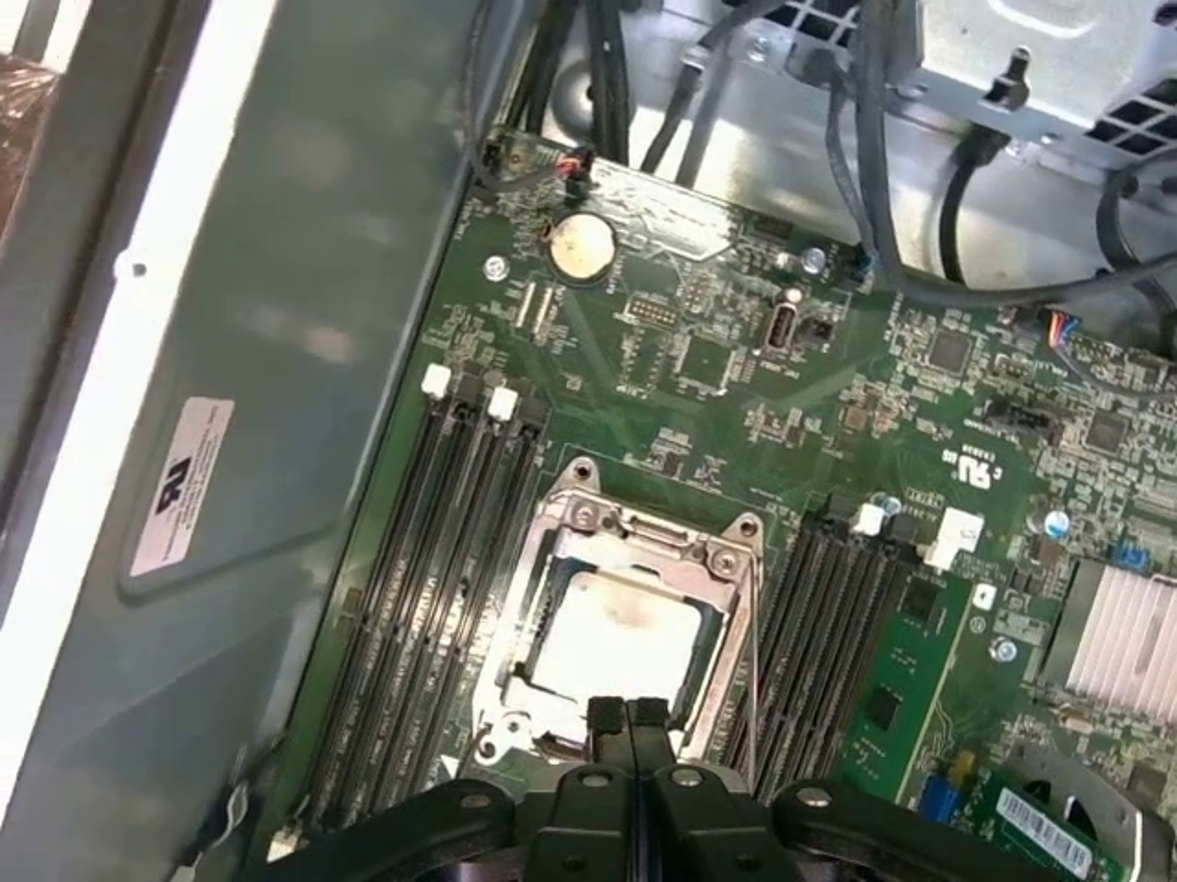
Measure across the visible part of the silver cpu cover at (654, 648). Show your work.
Actual size: about 7.7 cm
Edge pixels: (506, 601), (735, 675)
Size in pixels = sqrt((735 - 506)^2 + (675 - 601)^2) = 241 px
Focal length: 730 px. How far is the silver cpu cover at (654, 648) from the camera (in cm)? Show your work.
Distance from the camera = focal length * actual size / size in pixels = 730 * 7.7 / 241 = 23.3 cm
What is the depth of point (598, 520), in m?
0.23
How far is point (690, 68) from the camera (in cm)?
24.4
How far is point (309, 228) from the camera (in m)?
0.14
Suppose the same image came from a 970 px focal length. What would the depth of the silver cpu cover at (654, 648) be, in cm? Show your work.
Distance from the camera = focal length * actual size / size in pixels = 970 * 7.7 / 241 = 31.0 cm
